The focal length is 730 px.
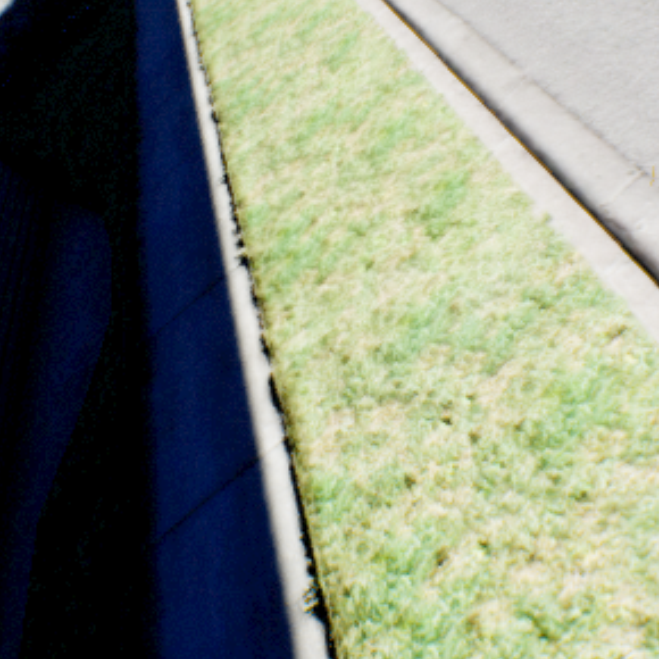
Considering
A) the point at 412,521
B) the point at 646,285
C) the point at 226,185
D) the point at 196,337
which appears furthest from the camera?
the point at 226,185

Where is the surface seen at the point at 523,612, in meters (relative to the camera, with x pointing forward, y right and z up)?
(3.04, 0.76, -1.06)

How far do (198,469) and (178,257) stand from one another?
2244 mm

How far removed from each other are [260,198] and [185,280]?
3.02 feet

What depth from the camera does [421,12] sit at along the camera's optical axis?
19.8 ft

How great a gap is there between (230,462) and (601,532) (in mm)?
2335

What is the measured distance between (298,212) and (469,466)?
2661 mm

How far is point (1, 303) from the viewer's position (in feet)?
33.9

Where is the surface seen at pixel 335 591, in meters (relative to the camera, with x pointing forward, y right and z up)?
(3.68, 0.04, -1.18)

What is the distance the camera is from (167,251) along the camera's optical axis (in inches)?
261

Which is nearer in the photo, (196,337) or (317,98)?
(196,337)

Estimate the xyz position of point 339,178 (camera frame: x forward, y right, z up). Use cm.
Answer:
(536, 8, 115)

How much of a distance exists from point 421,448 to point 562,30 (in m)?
3.01

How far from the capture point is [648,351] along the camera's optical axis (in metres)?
3.15

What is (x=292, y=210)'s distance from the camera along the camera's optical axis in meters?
5.57

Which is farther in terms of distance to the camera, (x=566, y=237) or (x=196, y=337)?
(x=196, y=337)

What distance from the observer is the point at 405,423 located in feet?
12.7

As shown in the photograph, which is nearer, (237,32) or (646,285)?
(646,285)

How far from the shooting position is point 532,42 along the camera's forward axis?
483 cm

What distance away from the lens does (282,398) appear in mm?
4579

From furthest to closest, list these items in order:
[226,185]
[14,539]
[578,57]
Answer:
[14,539] > [226,185] > [578,57]

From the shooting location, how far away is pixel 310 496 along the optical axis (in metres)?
4.06

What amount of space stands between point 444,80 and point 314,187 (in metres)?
1.28
